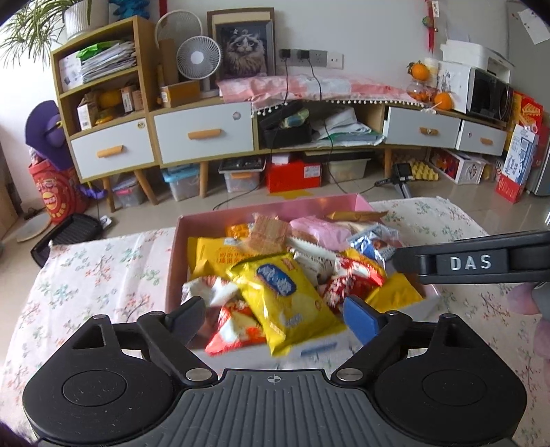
Could you estimate how far the spot at (292, 80) is from the camera?
Answer:
893 millimetres
Checking: how far is the spot at (200, 222) from my camera right now?
Answer:
326 millimetres
The spot at (258, 139) or the spot at (208, 296), which one's closer?
Answer:
The spot at (208, 296)
Depth estimate for the spot at (402, 103), please.
Answer:
918 millimetres
Let me know whether the spot at (390, 188) is farther from the camera than 500 millimetres. Yes or no?
Answer:
Yes
